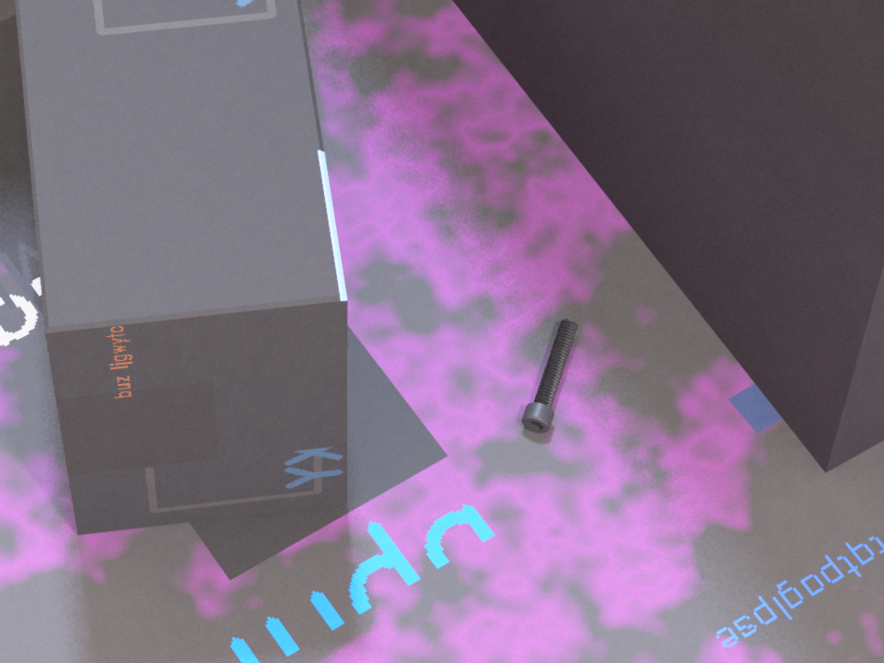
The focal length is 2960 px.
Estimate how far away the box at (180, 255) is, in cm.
54.6
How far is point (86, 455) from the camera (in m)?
0.582
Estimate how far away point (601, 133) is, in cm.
64.5
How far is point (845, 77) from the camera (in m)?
0.535
